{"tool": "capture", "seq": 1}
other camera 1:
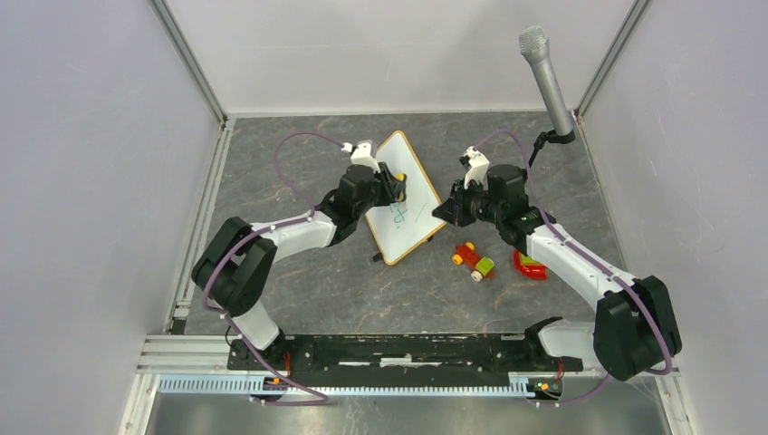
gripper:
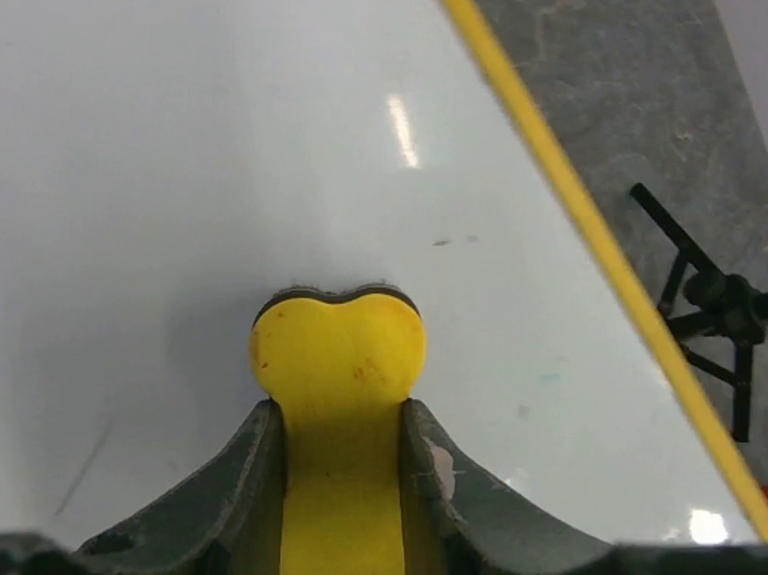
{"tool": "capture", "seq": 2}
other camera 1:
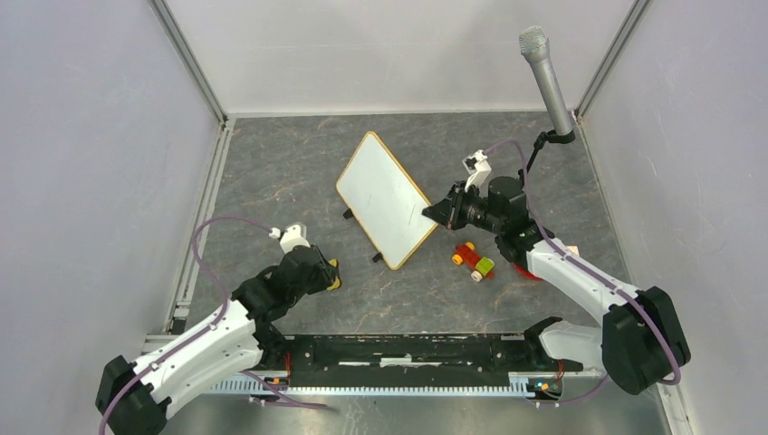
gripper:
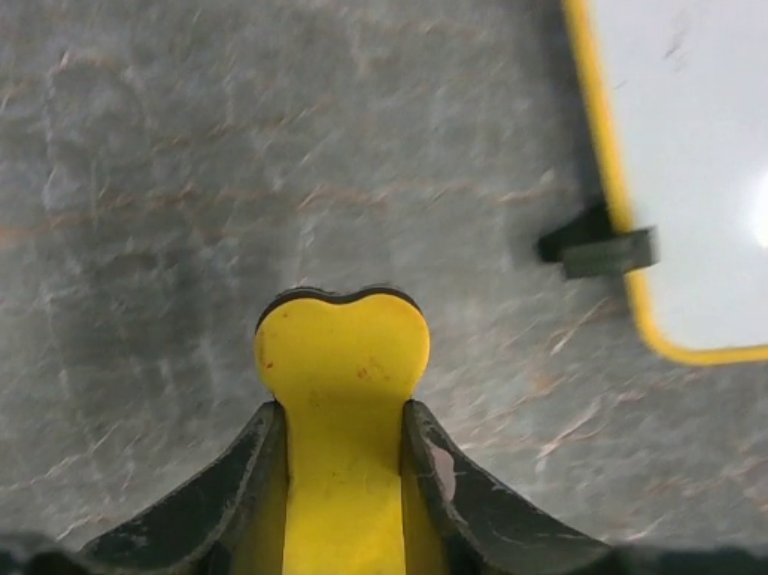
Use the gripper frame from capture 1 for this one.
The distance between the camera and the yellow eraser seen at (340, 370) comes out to 13.7 cm.
